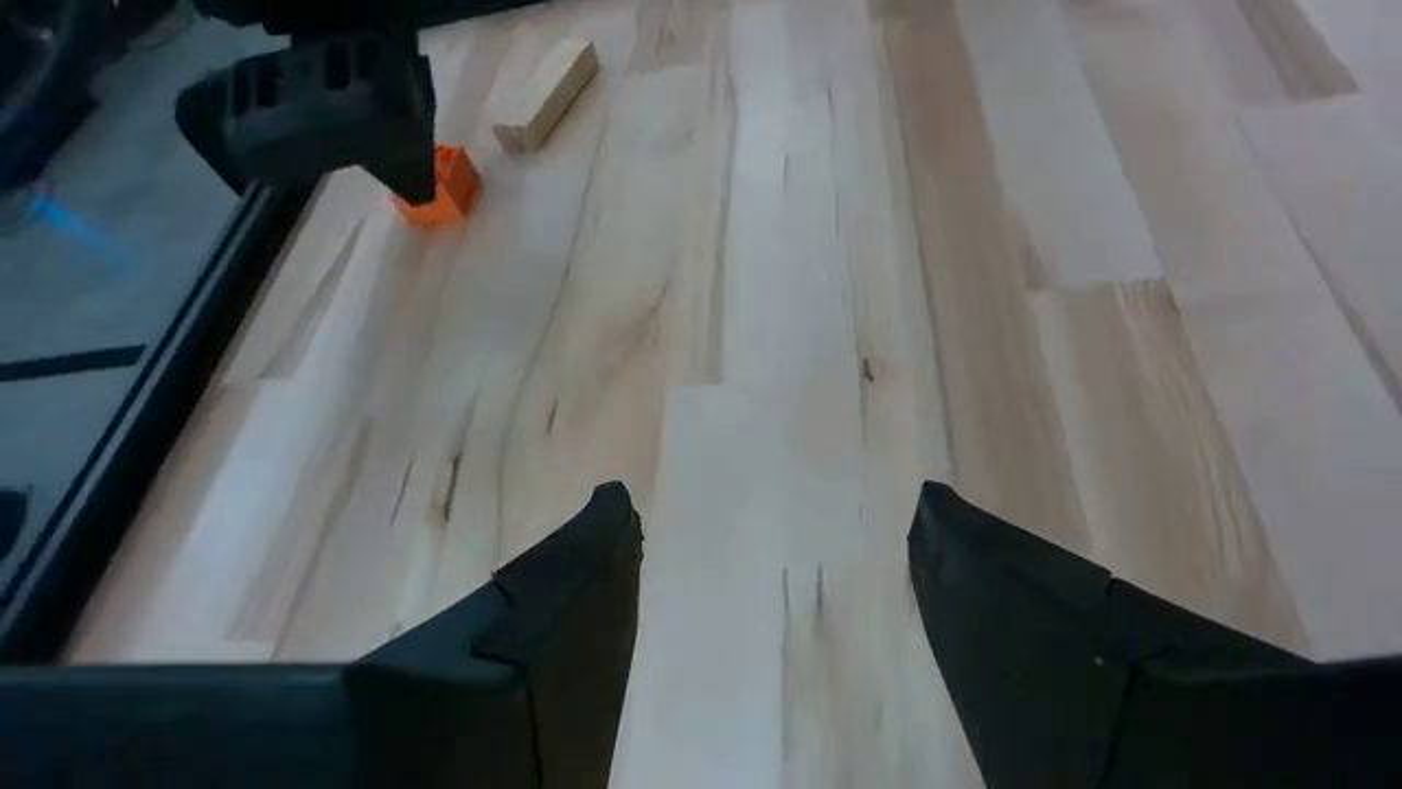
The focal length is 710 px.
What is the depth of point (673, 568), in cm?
22.4
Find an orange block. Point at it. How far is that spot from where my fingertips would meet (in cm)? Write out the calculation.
Where the fingertips would meet: at (773, 525), depth ≈ 11.0 cm
Orange block: at (454, 174), depth ≈ 35.0 cm
Forward = object depth - fingertip depth = 35.0 - 11.0 = 24.0 cm
Right of the fingertips ≈ -13.5 cm
Down from the fingertips ≈ -13.1 cm
Total distance = √(forward² + right² + down²) = √(24.0² + (-13.5)² + (-13.1)²) = 30.5 cm
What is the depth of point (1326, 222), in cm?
23.7
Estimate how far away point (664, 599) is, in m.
0.22
